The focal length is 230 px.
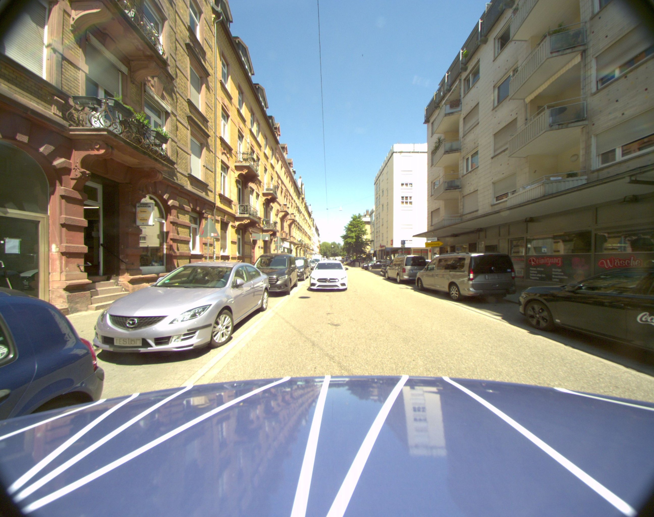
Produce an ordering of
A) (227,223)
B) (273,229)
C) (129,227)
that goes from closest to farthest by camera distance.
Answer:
(129,227) < (227,223) < (273,229)

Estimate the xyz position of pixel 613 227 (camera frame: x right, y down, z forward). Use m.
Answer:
(9.76, -1.16, 7.86)

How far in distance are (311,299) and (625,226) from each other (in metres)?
10.9

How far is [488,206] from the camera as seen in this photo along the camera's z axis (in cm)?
1349

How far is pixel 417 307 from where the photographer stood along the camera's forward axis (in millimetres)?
7966

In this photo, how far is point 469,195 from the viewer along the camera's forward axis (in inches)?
611

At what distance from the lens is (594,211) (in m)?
8.47

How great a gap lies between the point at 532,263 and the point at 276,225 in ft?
66.5

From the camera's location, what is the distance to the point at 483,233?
14637 millimetres

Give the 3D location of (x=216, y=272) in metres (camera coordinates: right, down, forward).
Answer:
(-2.40, 0.25, 4.94)

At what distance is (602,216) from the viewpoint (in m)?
8.20

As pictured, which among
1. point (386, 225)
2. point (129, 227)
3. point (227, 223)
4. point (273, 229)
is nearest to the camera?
point (129, 227)

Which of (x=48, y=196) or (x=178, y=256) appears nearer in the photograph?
(x=48, y=196)

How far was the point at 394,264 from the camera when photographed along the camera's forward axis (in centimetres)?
1598

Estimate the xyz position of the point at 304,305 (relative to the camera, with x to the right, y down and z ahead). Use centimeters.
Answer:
(-86, 157, 820)

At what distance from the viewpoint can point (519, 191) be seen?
10373 mm

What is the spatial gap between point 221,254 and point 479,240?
1668 centimetres

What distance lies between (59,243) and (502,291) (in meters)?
12.4

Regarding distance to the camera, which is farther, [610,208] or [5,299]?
[610,208]

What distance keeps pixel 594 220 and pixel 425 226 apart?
2707 cm

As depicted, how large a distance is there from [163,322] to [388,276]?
16.0 metres

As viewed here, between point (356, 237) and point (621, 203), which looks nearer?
point (621, 203)

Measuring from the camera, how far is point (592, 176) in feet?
26.9
